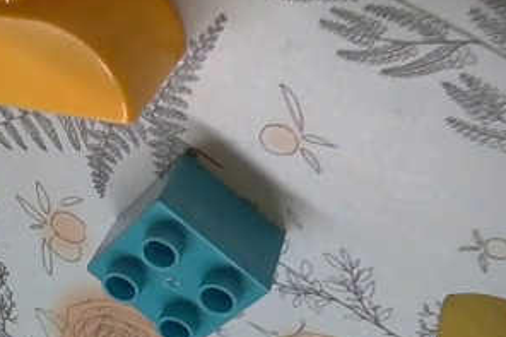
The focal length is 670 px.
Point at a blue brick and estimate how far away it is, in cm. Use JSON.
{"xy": [187, 252], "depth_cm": 14.4}
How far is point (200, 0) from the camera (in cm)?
13.8
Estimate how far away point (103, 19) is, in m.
0.12
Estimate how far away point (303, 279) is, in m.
0.16
